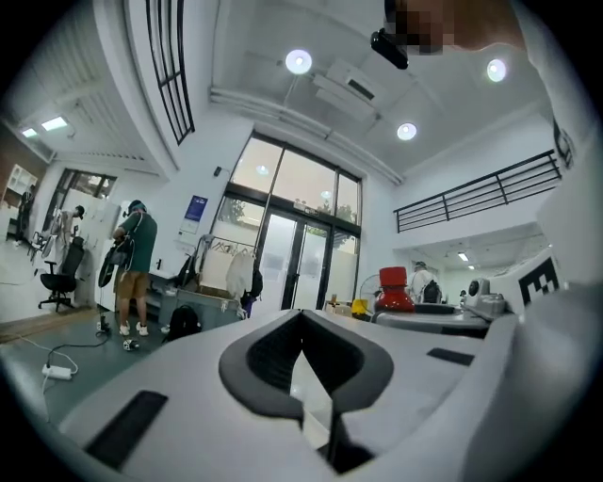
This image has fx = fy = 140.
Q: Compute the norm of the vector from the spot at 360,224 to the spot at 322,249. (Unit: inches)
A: The distance is about 58.5 inches.
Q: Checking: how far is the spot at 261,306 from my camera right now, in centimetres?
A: The depth is 258.5 centimetres.
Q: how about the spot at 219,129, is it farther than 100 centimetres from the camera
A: yes
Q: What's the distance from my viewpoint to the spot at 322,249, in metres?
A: About 3.338 metres from the camera.
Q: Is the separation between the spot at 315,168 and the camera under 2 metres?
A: no
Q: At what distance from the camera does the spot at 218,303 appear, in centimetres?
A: 171.6 centimetres.
